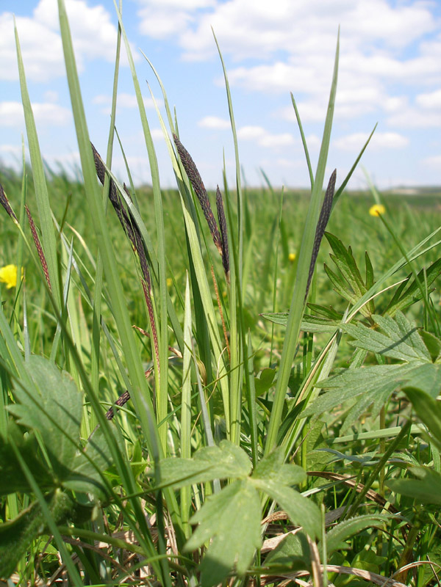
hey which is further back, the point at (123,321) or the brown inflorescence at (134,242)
The brown inflorescence at (134,242) is more distant.
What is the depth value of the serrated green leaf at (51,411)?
Its depth is about 5.7 inches.
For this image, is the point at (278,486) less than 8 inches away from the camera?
Yes
